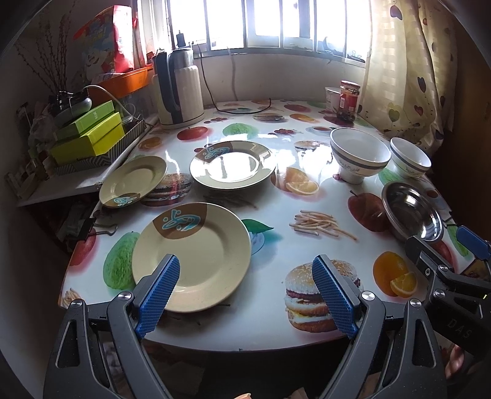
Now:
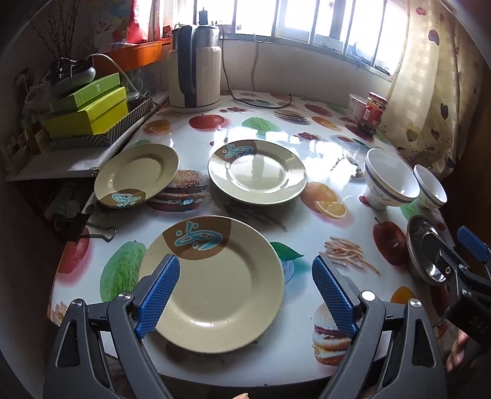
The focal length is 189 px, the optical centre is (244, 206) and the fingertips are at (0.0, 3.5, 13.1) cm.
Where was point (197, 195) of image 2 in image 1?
[182, 191]
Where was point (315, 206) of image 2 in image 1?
[286, 187]
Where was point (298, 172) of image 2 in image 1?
[267, 161]
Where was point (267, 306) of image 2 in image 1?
[237, 269]
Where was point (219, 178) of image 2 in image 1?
[199, 175]
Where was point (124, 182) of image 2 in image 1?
[123, 189]
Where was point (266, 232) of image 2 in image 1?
[239, 212]
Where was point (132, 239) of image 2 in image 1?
[130, 230]
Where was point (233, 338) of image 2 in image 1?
[207, 297]
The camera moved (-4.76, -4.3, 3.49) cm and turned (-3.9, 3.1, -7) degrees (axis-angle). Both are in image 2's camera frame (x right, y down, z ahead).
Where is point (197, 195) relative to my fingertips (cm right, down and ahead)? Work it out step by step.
In image 1: (182, 191)
Lens distortion: small
Without the rotation = (182, 191) rotated by (3.9, -3.1, 7) degrees = (173, 169)
Shift in y = 169 - 195 = -26 px
Pixels from centre = 169 - 206 = -37 px
Depth = (focal length * move down - pixels from centre * move ahead) / shift = (189 * (-4.3) - (-37) * 3.49) / (-26) = (-812.7 - (-129.13)) / (-26) = -683.57 / (-26) = 26.3 cm
Right of the camera ~ -6.7 cm
Down from the camera ~ -1.6 cm
From the fingertips = (right, down, depth) - fingertips = (-6.7, -1.6, 26.3) - (0.0, 3.5, 13.1) = (-6.7, -5.1, 13.2) cm
If I closed now, would that point be between the fingertips? no
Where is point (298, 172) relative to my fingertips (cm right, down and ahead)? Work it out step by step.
In image 1: (267, 161)
Lens distortion: small
Without the rotation = (267, 161) rotated by (3.9, -3.1, 7) degrees = (263, 150)
Shift in x = 263 - 298 = -35 px
Pixels from centre = 263 - 244 = 19 px
Depth = (focal length * move right - pixels from centre * move ahead) / shift = (189 * (-4.76) - 19 * 3.49) / (-35) = (-899.64 - 66.31) / (-35) = -965.95 / (-35) = 27.6 cm
Right of the camera ~ 8.2 cm
Down from the camera ~ -5.1 cm
From the fingertips = (right, down, depth) - fingertips = (8.2, -5.1, 27.6) - (0.0, 3.5, 13.1) = (8.2, -8.6, 14.5) cm
If I closed now, would that point be between the fingertips? no
